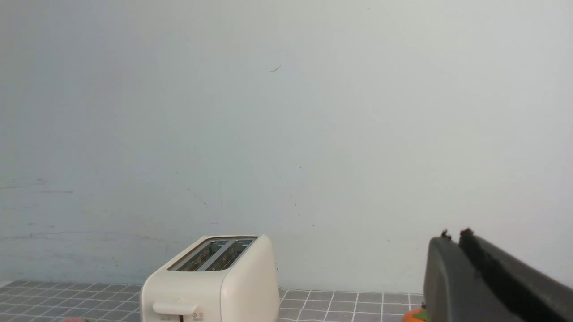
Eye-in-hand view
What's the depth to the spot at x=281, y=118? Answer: Looks like 79.5 centimeters.
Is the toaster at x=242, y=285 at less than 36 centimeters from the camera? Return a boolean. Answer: False
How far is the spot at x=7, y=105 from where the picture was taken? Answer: I'd say 95.5 centimeters.
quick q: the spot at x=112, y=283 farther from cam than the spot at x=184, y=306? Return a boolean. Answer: True
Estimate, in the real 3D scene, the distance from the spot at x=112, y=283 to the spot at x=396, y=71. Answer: I'd say 80.3 centimeters.
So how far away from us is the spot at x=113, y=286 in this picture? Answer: 96.7 centimeters or so.
